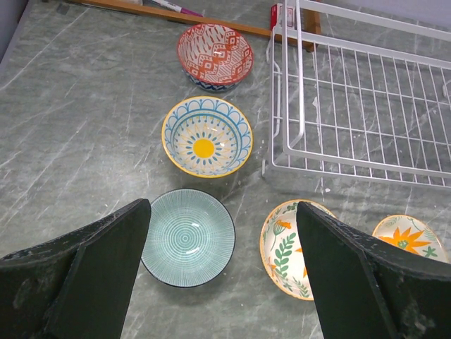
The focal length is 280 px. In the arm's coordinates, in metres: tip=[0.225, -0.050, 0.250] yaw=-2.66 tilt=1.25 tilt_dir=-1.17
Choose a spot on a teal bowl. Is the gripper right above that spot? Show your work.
Teal bowl: pixel (190, 241)
Going straight down, the gripper lands at: (191, 248)
Error right in the picture ≈ -0.002 m
Error up in the picture ≈ 0.008 m
Picture right, in the arm's axes = (cos(yaw), sin(yaw)) = (cos(-2.66), sin(-2.66)) = (-0.886, -0.463)
Picture up, in the arm's axes = (-sin(yaw), cos(yaw)) = (0.463, -0.886)
Move = error right × picture right + error up × picture up = -0.002 × (-0.886, -0.463) + 0.008 × (0.463, -0.886) = (0.005, -0.006) m
Target = tip + move = (0.225, -0.050) + (0.005, -0.006) = (0.230, -0.056) m
Length of the move = √(0.005² + (-0.006)²) = 0.008 m
Lined up (within 0.02 m)? 0.008 < 0.02, so yes
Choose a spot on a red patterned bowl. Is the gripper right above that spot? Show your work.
Red patterned bowl: pixel (215, 54)
Going straight down, the gripper lands at: (191, 248)
Error right in the picture ≈ 0.024 m
Error up in the picture ≈ 0.316 m
Picture right, in the arm's axes = (cos(yaw), sin(yaw)) = (cos(-2.66), sin(-2.66)) = (-0.886, -0.463)
Picture up, in the arm's axes = (-sin(yaw), cos(yaw)) = (0.463, -0.886)
Move = error right × picture right + error up × picture up = 0.024 × (-0.886, -0.463) + 0.316 × (0.463, -0.886) = (0.125, -0.291) m
Target = tip + move = (0.225, -0.050) + (0.125, -0.291) = (0.350, -0.341) m
Length of the move = √(0.125² + (-0.291)²) = 0.317 m
Lined up (within 0.02 m)? 0.317 ≥ 0.02, so no
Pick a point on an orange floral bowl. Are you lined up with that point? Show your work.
Orange floral bowl: pixel (403, 231)
Going straight down, the gripper lands at: (191, 248)
Error right in the picture ≈ 0.309 m
Error up in the picture ≈ 0.028 m
Picture right, in the arm's axes = (cos(yaw), sin(yaw)) = (cos(-2.66), sin(-2.66)) = (-0.886, -0.463)
Picture up, in the arm's axes = (-sin(yaw), cos(yaw)) = (0.463, -0.886)
Move = error right × picture right + error up × picture up = 0.309 × (-0.886, -0.463) + 0.028 × (0.463, -0.886) = (-0.261, -0.168) m
Target = tip + move = (0.225, -0.050) + (-0.261, -0.168) = (-0.036, -0.218) m
Length of the move = √((-0.261)² + (-0.168)²) = 0.310 m
Lined up (within 0.02 m)? 0.310 ≥ 0.02, so no
